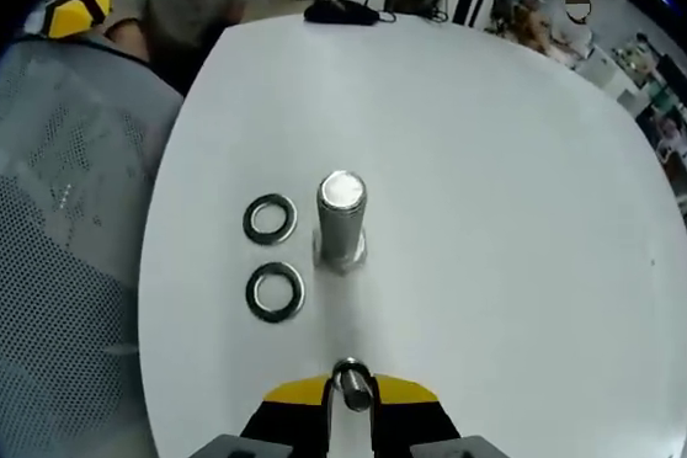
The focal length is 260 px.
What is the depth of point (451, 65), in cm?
23.3
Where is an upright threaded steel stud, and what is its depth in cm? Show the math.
Location: (341, 223)
Edge pixels: (319, 220), (363, 221)
Span in pixels = sqrt((363 - 319)^2 + (221 - 220)^2) = 44 px
True span ≈ 1.7 cm
Distance = focal length * true span / span in pixels = 260 * 1.7 / 44 = 10.0 cm
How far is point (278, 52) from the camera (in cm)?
23.5
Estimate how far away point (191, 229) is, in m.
0.17
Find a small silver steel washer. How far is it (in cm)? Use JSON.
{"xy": [352, 385], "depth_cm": 11.6}
